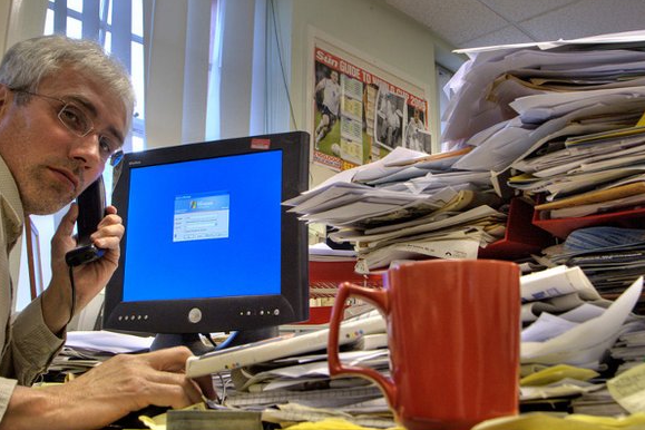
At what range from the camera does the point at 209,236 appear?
4.45 feet

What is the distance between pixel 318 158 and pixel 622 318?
2.32m

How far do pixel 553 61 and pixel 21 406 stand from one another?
73 centimetres

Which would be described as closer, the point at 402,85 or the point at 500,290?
the point at 500,290

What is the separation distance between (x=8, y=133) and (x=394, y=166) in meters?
0.68

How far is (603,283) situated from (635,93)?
0.22 metres

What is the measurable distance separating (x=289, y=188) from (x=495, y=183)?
0.49 m

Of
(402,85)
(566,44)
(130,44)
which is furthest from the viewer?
(402,85)

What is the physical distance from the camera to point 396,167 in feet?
3.27

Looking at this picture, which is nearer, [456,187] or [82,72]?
[456,187]

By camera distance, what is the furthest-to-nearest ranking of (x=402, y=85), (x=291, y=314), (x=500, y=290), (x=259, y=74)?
(x=402, y=85), (x=259, y=74), (x=291, y=314), (x=500, y=290)

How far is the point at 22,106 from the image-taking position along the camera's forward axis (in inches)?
48.1

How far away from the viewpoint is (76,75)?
4.11 ft

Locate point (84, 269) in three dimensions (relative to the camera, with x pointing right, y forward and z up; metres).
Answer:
(-0.45, 1.32, -0.10)

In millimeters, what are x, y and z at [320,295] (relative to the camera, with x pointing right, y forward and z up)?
(-4, 1442, -166)

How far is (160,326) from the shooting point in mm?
1346

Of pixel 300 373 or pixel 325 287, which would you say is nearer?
pixel 300 373

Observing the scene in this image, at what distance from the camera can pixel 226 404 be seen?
0.71m

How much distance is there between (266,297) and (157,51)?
147 cm

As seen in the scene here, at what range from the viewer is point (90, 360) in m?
1.18

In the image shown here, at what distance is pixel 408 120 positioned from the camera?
3.36m

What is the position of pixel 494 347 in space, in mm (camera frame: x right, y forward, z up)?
(109, 441, -84)

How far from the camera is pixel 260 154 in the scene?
1.37 m
